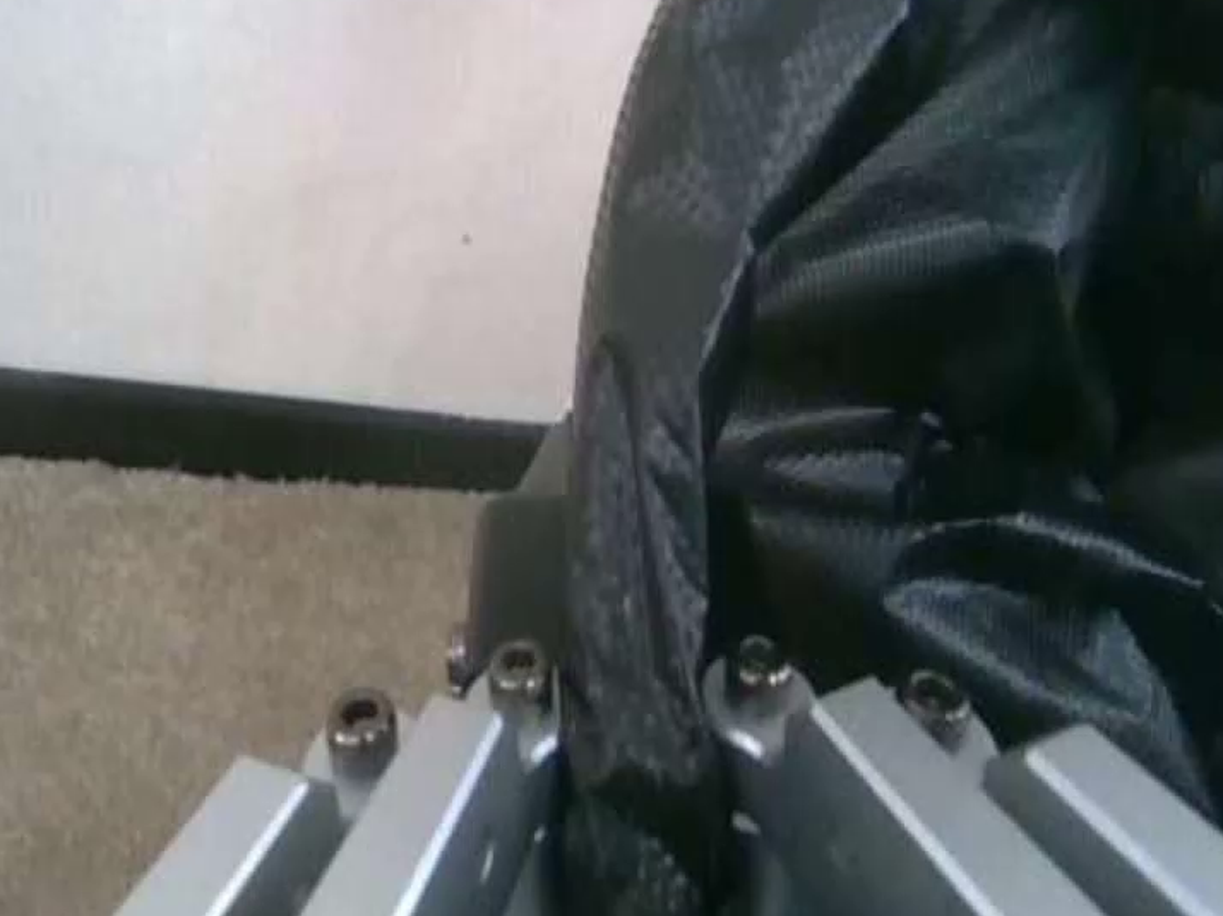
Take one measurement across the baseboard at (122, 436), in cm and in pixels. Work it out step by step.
Real span ≈ 5.1 cm
Opposite edges: (120, 465), (128, 383)
Span in pixels = √((128 - 120)² + (465 - 383)²) = 82 px
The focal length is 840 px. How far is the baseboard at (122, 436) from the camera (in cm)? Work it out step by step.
Depth = focal length · real span / span in pixels = 840 · 5.1 / 82 = 52.2 cm
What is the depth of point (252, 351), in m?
0.54
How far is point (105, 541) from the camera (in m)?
0.53
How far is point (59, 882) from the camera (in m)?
0.42
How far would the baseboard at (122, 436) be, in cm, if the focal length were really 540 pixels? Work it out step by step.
Depth = focal length · real span / span in pixels = 540 · 5.1 / 82 = 33.6 cm
